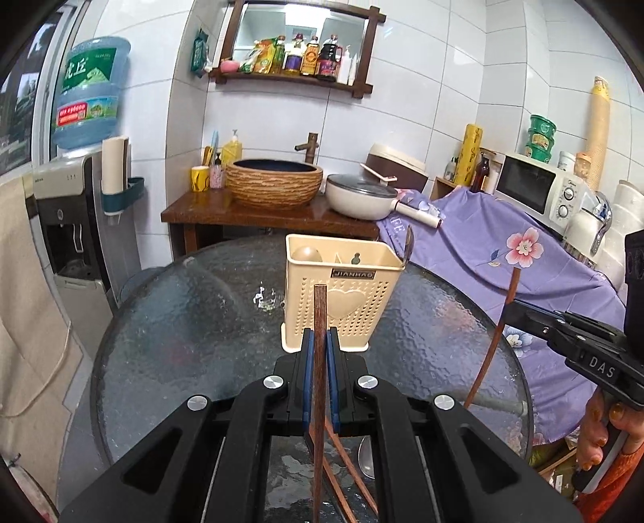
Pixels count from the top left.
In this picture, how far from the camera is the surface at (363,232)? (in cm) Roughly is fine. ~87 cm
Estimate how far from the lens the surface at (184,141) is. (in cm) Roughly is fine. ~80 cm
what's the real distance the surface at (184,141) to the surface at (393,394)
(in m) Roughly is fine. ~1.10 m
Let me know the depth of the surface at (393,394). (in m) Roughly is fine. ~0.07 m
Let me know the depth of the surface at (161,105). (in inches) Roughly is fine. ~22 in
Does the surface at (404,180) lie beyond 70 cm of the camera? yep
